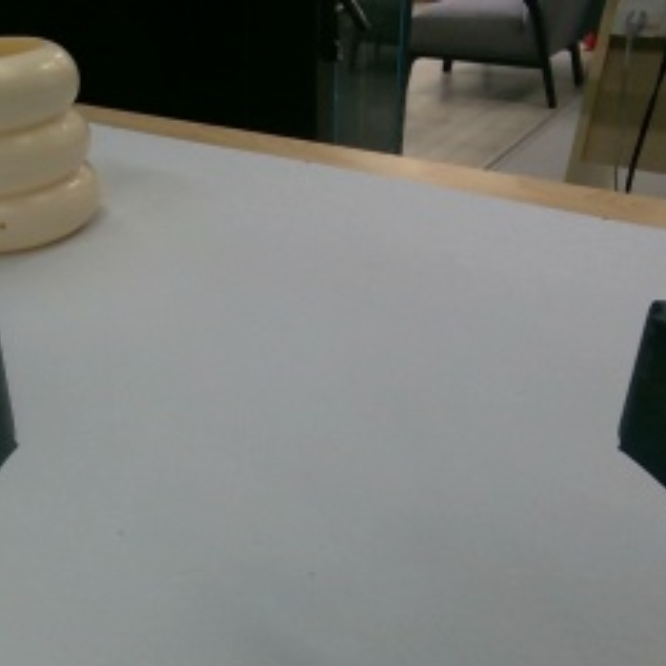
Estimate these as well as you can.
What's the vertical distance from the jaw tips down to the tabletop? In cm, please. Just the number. 8.3
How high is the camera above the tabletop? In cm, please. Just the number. 15.3
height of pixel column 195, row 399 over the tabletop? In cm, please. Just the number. 0.0
